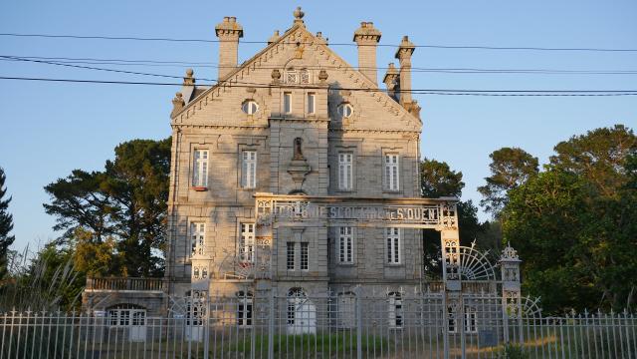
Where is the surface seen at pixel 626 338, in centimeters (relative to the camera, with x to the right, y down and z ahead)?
(730, 376, 1554)

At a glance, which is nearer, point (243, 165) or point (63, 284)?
point (63, 284)

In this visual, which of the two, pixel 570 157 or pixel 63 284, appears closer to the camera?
pixel 63 284

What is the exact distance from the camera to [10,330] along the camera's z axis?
14.6 meters

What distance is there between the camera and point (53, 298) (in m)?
16.7

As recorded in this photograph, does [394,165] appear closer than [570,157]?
Yes

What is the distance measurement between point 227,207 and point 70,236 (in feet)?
64.1

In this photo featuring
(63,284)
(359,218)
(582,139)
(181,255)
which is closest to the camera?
(63,284)

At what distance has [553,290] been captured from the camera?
31.6 metres

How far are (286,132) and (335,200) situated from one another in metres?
15.2

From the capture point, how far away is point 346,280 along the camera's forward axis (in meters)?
33.2

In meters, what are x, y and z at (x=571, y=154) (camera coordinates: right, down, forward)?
(19.08, -1.91, 49.41)

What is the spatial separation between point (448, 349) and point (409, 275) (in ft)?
59.7

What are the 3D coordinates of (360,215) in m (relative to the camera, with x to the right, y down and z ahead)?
(1.25, 1.08, 19.44)

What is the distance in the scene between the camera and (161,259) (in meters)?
48.0

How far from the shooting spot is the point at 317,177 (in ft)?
109

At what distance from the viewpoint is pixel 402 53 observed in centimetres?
3784

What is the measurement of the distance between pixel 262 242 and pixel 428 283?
51.2 feet

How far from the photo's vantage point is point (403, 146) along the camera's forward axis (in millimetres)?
35312

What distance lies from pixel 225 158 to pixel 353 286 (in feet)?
30.6

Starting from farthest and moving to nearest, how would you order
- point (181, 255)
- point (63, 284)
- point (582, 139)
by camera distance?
1. point (582, 139)
2. point (181, 255)
3. point (63, 284)

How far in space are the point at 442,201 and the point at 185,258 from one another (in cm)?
1767

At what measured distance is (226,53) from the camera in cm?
3666
